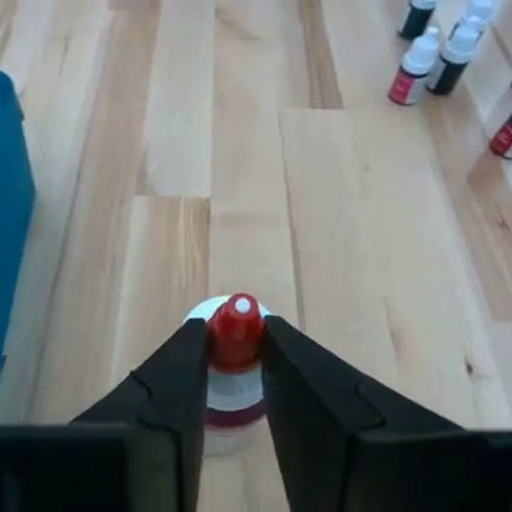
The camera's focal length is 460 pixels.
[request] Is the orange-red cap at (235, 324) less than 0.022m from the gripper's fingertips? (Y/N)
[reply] Y
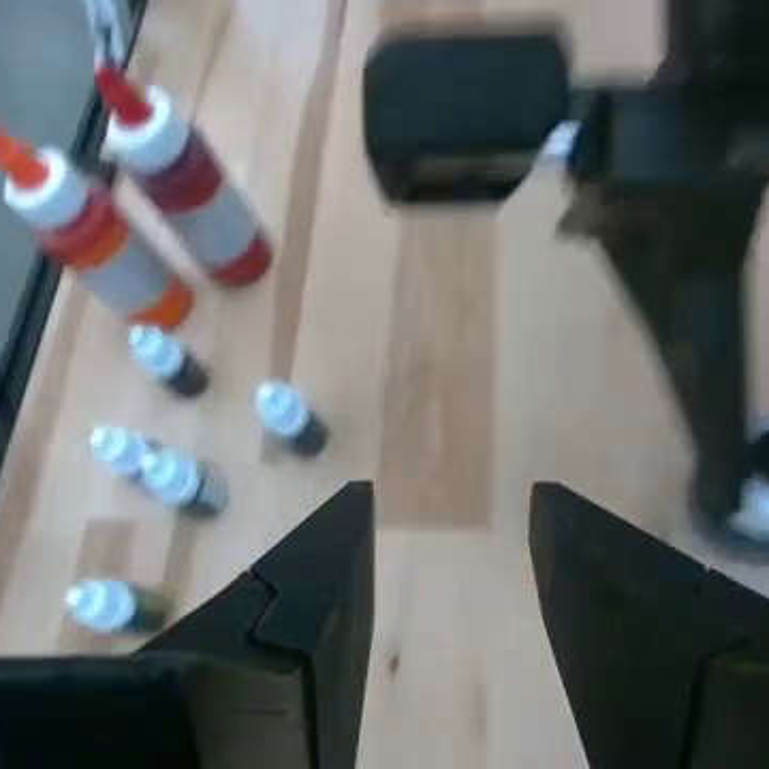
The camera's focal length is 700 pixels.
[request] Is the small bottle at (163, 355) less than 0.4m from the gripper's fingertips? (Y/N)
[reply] Y
